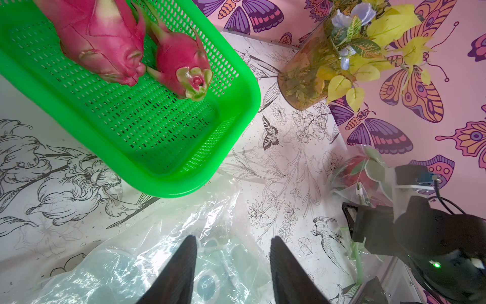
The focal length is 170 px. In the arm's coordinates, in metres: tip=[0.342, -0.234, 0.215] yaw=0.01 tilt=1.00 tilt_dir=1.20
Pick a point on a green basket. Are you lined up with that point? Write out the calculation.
Green basket: at (162, 189)
Going straight down, the gripper lands at: (166, 237)
Gap right in the image ≈ -0.029 m
Gap up in the image ≈ 0.046 m
Image right, in the arm's axes = (cos(yaw), sin(yaw)) = (cos(0.01), sin(0.01)) = (1.000, 0.010)
Image up, in the arm's axes = (-sin(yaw), cos(yaw)) = (-0.010, 1.000)
Move = gap right × image right + gap up × image up = -0.029 × (1.000, 0.010) + 0.046 × (-0.010, 1.000) = (-0.029, 0.046) m
Target = tip + move = (0.342, -0.234) + (-0.029, 0.046) = (0.313, -0.188) m
Distance to move = √((-0.029)² + 0.046²) = 0.054 m
Lined up (within 0.02 m)? 0.054 ≥ 0.02, so no
